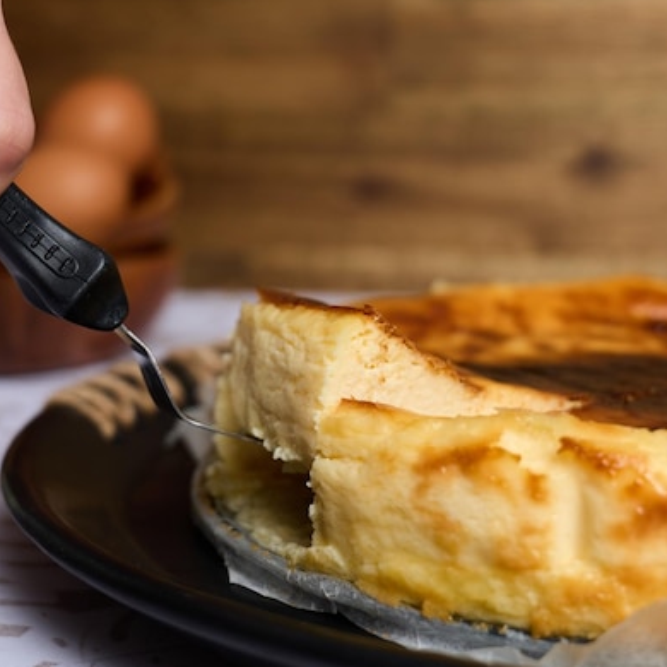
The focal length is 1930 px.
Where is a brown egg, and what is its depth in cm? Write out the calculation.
Pixel: (105, 120)
Edge pixels: (48, 106), (158, 134)
Size in the image = sqrt((158 - 48)^2 + (134 - 106)^2) = 114 px
Actual size ≈ 5.1 cm
Distance from the camera = focal length * actual size / size in the image = 1930 * 5.1 / 114 = 86.3 cm
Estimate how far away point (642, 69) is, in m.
1.03
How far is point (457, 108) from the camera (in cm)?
106.6
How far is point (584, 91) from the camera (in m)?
1.05
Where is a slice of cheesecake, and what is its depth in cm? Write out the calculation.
Pixel: (336, 370)
Edge pixels: (226, 370), (572, 401)
Size in the image = sqrt((572 - 226)^2 + (401 - 370)^2) = 347 px
Actual size ≈ 9.4 cm
Distance from the camera = focal length * actual size / size in the image = 1930 * 9.4 / 347 = 52.3 cm
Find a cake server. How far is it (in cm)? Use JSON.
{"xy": [65, 277], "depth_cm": 50.8}
